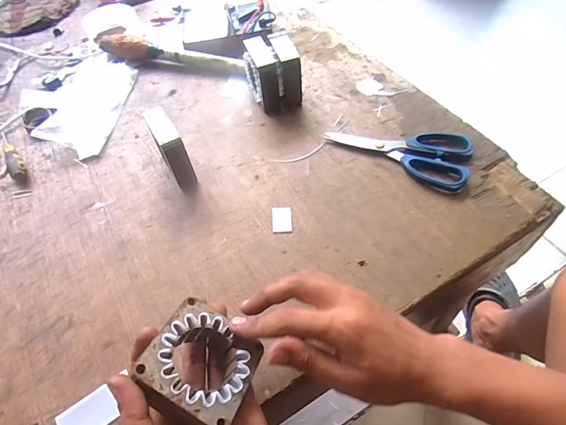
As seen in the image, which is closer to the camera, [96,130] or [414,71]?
[96,130]

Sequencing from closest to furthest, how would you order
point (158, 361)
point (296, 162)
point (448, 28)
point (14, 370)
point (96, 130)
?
point (158, 361) < point (14, 370) < point (296, 162) < point (96, 130) < point (448, 28)

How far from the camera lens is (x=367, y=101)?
0.550 meters

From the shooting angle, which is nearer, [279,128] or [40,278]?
[40,278]

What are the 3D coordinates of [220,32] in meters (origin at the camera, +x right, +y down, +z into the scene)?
(-0.101, -0.291, 0.619)

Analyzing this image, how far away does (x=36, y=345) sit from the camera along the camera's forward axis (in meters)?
0.377

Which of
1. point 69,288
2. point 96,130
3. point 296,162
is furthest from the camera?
point 96,130

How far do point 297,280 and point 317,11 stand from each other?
7.809ft

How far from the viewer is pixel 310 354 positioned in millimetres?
269

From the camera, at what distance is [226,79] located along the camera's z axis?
0.610 m

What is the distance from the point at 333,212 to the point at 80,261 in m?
0.291

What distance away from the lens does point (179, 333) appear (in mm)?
278

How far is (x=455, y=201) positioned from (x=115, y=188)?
0.415 m

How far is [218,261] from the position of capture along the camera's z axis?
41.8 cm

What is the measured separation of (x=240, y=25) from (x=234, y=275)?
1.444 ft

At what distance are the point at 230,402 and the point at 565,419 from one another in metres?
0.236

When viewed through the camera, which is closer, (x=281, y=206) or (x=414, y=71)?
(x=281, y=206)

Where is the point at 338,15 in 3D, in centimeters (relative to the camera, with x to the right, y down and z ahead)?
(33.8, -119.9, 233.3)

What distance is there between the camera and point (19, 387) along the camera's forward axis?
35.7cm

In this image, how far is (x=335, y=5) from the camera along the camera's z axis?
2.302 meters

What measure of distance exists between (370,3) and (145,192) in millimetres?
2252

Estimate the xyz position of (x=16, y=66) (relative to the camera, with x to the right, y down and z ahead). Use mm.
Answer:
(-466, -255, 671)

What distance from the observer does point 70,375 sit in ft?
1.180
